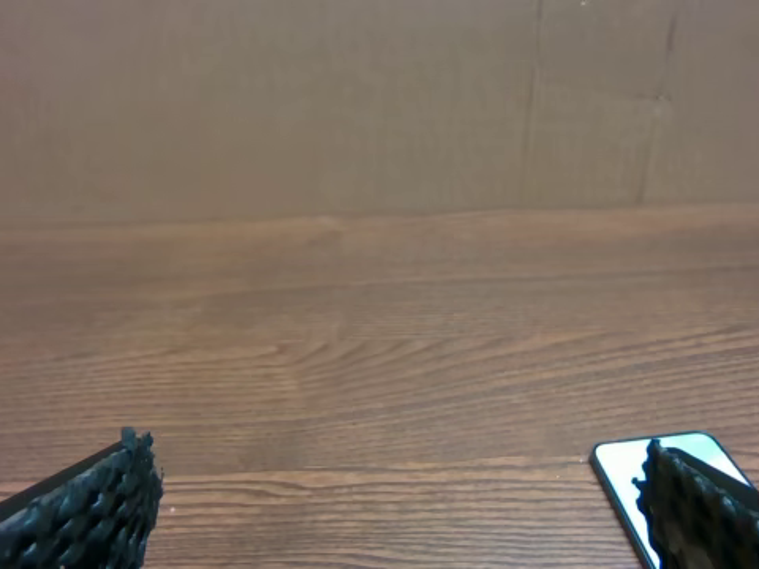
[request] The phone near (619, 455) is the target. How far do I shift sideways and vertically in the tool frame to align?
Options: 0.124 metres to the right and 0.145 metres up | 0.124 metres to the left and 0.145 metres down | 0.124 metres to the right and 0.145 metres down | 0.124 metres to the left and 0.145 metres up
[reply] 0.124 metres to the right and 0.145 metres down
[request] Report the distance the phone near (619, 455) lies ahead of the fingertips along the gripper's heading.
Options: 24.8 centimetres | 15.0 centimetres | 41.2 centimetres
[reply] 15.0 centimetres
